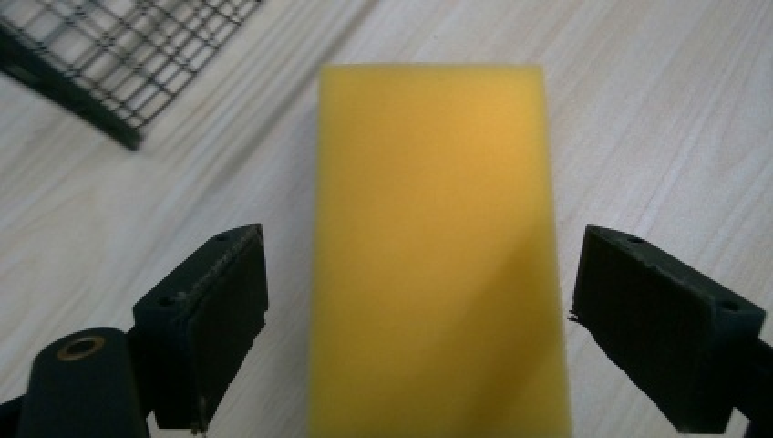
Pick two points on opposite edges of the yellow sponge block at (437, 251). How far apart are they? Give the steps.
Actual size: about 6.5 cm
Endpoints: (316, 251), (553, 251)
Size in the image = 553 - 316 = 237 px
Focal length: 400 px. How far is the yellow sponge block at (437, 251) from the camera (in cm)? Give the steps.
Distance from the camera = focal length * actual size / size in the image = 400 * 6.5 / 237 = 11.0 cm
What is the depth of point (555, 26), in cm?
15.6
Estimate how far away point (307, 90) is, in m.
0.152
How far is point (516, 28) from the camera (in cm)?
15.6
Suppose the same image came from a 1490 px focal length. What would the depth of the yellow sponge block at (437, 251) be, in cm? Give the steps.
Distance from the camera = focal length * actual size / size in the image = 1490 * 6.5 / 237 = 40.9 cm
